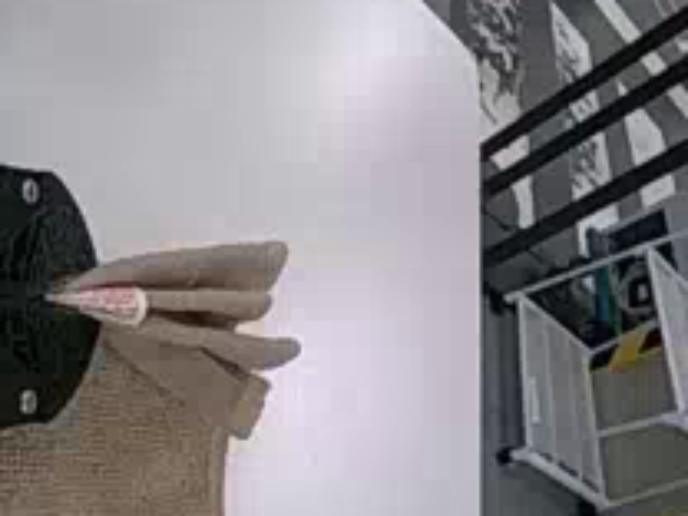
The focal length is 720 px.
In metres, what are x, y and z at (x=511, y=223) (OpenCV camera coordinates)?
(0.577, -0.118, 2.501)

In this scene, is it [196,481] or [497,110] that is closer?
[196,481]

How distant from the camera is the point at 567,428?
203.8cm

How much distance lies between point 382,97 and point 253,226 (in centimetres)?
21.2

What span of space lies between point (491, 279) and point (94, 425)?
78.86 inches

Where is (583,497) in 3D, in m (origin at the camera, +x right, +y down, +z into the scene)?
(0.702, 0.705, 2.074)

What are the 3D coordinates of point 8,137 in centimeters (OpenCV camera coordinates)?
(-15.2, -5.4, 32.6)

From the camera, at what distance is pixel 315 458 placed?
367mm

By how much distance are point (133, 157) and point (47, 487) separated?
181 mm

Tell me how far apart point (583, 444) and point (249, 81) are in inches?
73.97

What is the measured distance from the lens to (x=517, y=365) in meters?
2.12

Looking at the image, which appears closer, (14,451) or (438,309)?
(14,451)

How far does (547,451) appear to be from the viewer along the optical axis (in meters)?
1.91

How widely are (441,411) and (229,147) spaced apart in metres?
0.21

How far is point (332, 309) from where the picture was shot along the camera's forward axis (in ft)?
1.41

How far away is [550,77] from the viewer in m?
3.64

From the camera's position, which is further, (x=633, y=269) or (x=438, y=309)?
(x=633, y=269)

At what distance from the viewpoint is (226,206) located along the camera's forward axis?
408 millimetres

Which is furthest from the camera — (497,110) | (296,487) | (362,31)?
(497,110)

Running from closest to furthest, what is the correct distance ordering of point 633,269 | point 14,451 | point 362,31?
point 14,451, point 362,31, point 633,269

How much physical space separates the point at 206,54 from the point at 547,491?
6.029 feet

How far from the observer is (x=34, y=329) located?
193mm

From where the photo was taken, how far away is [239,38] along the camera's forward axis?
1.591ft
